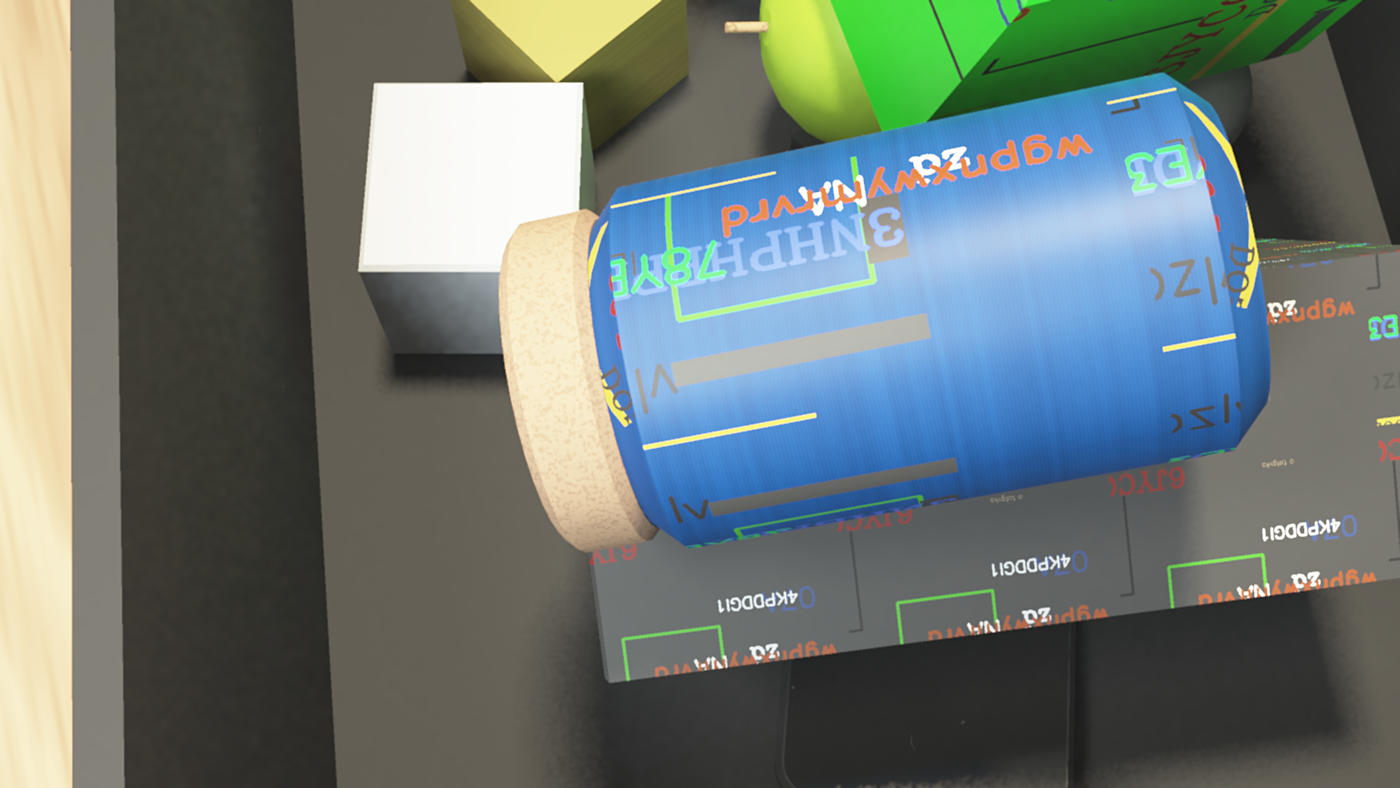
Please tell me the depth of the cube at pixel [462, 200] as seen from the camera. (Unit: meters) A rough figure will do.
0.43
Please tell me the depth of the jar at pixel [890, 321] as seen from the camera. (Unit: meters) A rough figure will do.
0.28
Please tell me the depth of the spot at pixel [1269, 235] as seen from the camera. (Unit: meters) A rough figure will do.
0.48
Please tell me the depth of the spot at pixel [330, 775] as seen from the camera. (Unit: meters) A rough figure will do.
0.43
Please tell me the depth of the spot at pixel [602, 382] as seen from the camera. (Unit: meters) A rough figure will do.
0.29
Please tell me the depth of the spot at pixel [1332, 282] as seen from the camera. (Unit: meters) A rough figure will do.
0.35
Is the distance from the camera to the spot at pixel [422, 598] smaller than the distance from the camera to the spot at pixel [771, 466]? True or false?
false
